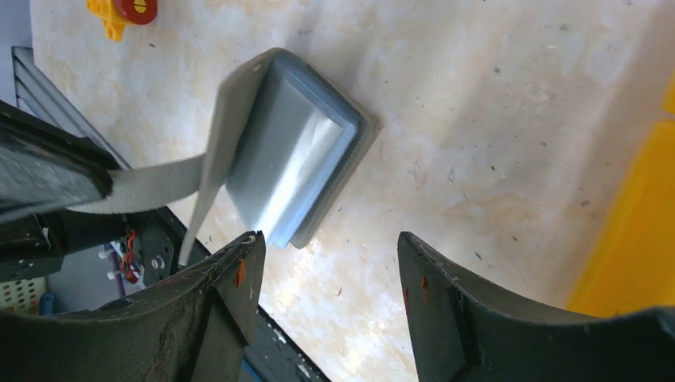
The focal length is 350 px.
Q1. Where along the depth axis is the point at [430, 352], counting from the camera (centimetres)? A rough figure will do. Number only.
A1. 10

Q2. How much distance separates the camera from the point at [109, 91] (centimetres)? A rough figure will do. Number only.
A2. 34

Q3. Distance of the point at [109, 91] relative to the point at [430, 352] (centimetres)? A rough figure will do. Number only.
A3. 38

Q4. Judging from the image, how far is the point at [349, 244] from the point at [510, 342] (centimetres)? A rough figure will do. Number only.
A4. 16

Q5. what depth is the point at [510, 342] at
Give it in centimetres. A rough figure will do. Number only.
A5. 6

Q6. Judging from the image, how far is the point at [577, 181] from the point at [452, 192] (centimetres)? A rough figure will do. Number only.
A6. 5

Q7. Along the viewing direction, how far away is the point at [431, 25] (centimetres)? A rough figure will do. Number only.
A7. 15

Q8. How much distance separates the camera from the point at [349, 244] (centimetres)? A rough figure will do. Number only.
A8. 21

